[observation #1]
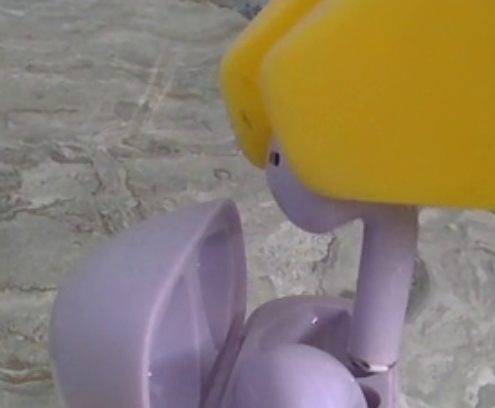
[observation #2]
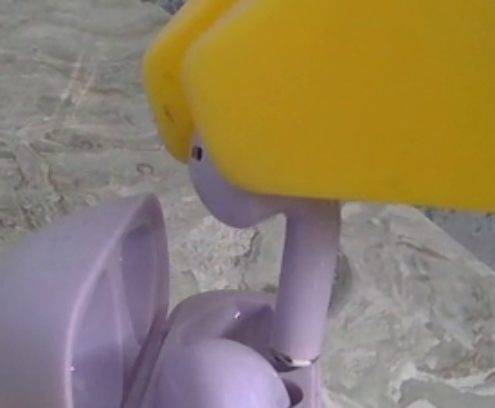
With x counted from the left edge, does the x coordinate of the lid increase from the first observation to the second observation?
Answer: No
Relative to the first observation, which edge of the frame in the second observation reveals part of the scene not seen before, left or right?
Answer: Right
